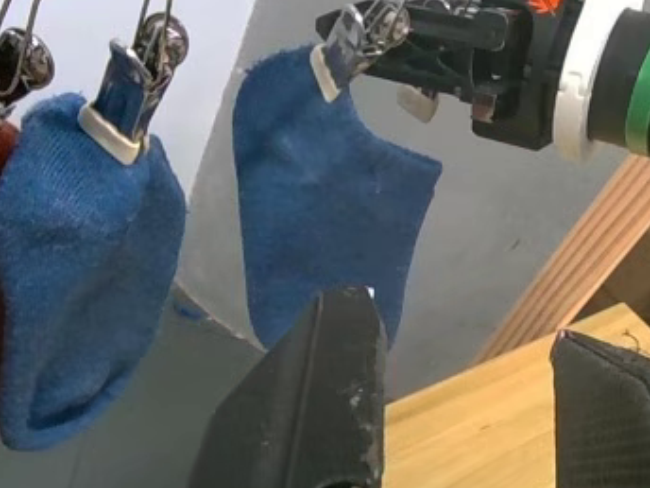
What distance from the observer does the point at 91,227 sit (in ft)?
0.76

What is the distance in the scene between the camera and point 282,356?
7.8 centimetres

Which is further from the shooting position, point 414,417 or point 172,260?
point 414,417

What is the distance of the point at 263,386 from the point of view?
74 millimetres

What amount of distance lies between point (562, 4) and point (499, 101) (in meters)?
0.04

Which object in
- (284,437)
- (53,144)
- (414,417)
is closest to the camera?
(284,437)

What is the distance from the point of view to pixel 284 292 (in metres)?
0.35

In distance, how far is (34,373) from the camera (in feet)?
0.83

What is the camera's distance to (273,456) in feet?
0.21

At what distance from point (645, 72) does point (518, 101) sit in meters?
0.04

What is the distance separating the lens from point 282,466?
2.49 inches

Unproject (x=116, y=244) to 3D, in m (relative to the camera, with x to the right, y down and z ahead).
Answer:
(-0.067, 0.001, 0.251)

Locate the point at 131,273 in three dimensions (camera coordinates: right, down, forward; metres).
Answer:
(-0.069, 0.011, 0.276)

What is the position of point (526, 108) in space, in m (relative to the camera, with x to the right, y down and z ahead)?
(0.071, -0.048, 0.261)

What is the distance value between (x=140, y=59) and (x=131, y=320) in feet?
0.39

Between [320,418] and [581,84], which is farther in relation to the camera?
[581,84]

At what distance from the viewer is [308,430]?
0.219ft

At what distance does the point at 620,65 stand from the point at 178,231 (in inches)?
6.45

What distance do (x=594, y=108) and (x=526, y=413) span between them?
0.34 m

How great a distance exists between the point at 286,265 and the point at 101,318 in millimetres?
89

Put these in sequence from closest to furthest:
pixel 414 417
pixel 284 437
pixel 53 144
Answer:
pixel 284 437, pixel 53 144, pixel 414 417

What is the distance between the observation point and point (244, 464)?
0.06 meters
